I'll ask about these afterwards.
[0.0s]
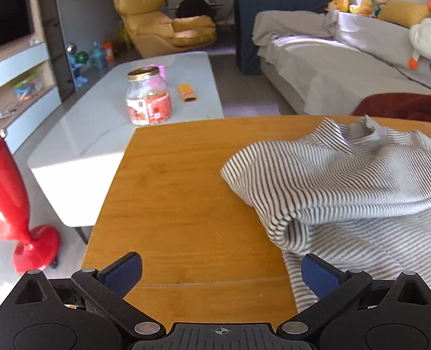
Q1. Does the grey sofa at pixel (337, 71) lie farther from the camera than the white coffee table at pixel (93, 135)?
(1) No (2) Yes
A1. (2)

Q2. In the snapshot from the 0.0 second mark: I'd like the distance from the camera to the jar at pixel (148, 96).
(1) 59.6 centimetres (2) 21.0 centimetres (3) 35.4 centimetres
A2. (1)

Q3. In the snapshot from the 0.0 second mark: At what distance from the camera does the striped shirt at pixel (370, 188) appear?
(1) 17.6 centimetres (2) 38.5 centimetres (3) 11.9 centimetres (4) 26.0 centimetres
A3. (1)

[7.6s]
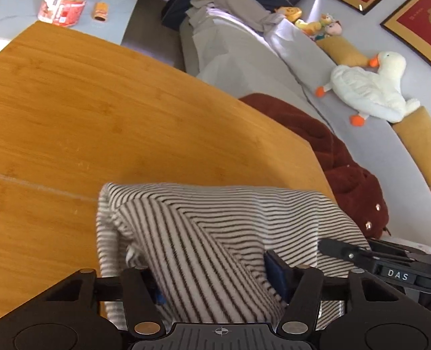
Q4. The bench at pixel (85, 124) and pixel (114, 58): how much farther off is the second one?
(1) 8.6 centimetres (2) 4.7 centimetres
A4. (1)

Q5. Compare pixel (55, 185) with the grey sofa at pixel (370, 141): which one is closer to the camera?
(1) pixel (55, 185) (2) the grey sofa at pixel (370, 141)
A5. (1)

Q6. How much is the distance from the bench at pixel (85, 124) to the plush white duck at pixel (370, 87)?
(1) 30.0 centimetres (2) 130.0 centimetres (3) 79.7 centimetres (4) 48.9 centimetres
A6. (2)

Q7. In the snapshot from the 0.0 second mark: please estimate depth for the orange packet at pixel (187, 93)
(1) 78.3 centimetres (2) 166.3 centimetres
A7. (1)

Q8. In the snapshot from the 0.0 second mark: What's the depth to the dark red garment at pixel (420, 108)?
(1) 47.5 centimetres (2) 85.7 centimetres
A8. (1)

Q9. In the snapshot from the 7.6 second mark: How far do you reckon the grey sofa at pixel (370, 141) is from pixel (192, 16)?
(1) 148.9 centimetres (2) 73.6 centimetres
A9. (1)

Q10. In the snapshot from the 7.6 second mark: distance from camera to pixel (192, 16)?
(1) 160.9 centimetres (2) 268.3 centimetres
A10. (1)

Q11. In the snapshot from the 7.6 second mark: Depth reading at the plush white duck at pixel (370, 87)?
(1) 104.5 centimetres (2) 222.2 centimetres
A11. (1)

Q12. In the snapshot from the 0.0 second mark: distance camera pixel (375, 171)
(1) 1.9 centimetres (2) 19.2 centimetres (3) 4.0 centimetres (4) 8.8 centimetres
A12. (2)

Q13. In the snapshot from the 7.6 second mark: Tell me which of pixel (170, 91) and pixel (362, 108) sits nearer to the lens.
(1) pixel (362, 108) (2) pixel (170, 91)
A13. (2)

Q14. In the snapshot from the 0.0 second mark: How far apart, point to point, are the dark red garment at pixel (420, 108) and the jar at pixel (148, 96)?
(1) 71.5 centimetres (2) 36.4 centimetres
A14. (1)

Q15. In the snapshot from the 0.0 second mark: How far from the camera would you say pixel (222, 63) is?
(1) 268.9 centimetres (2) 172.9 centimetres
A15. (1)

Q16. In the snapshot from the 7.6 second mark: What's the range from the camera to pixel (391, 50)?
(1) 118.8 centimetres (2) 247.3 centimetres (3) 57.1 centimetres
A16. (1)

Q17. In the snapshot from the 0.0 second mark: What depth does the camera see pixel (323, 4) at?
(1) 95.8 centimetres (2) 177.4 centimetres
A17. (2)

